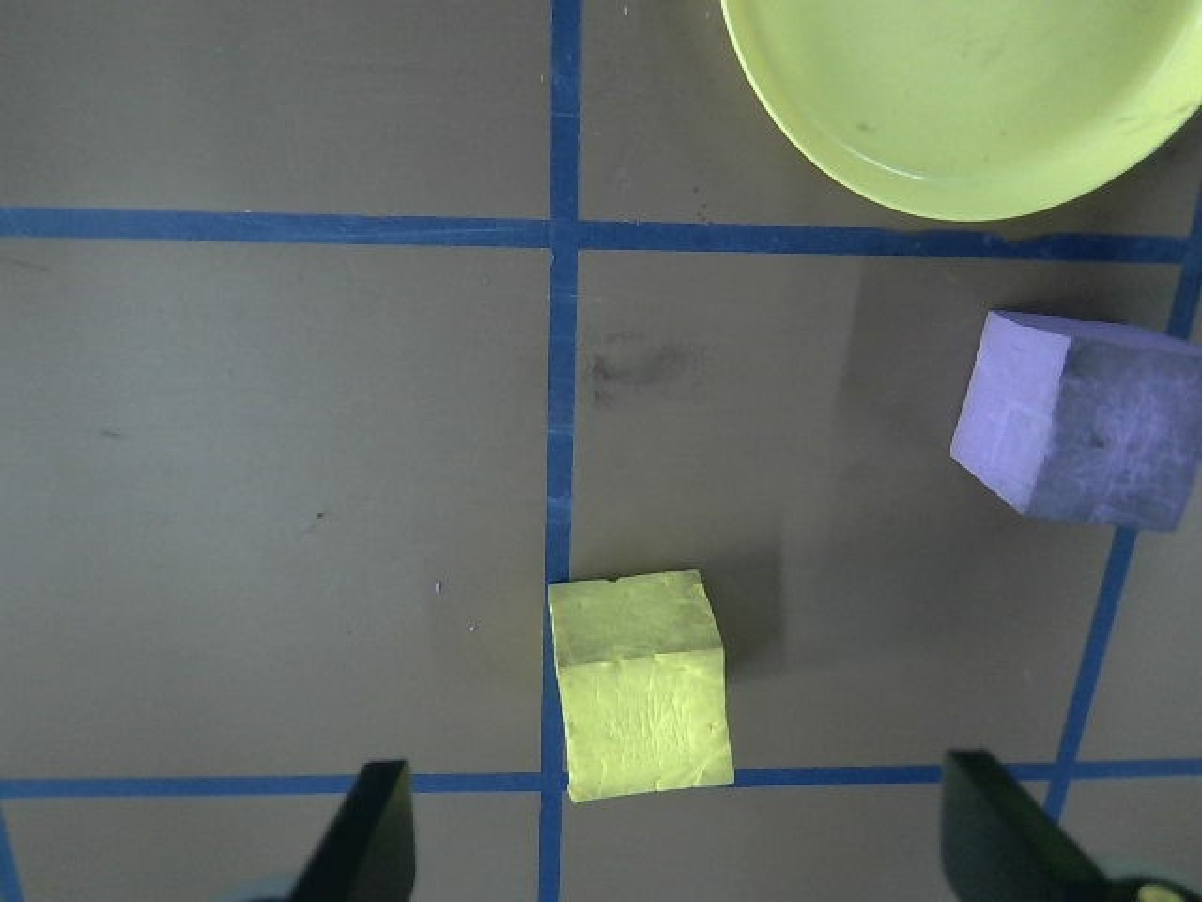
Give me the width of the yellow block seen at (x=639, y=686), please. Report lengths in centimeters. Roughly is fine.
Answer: 6 centimeters
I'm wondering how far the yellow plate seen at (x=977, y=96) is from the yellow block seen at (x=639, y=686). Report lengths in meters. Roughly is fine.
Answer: 0.23 meters
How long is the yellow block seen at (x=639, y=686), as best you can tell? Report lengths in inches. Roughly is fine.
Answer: 3 inches
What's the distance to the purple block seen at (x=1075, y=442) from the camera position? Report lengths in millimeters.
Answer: 281 millimeters
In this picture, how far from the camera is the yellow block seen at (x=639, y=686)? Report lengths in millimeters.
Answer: 303 millimeters
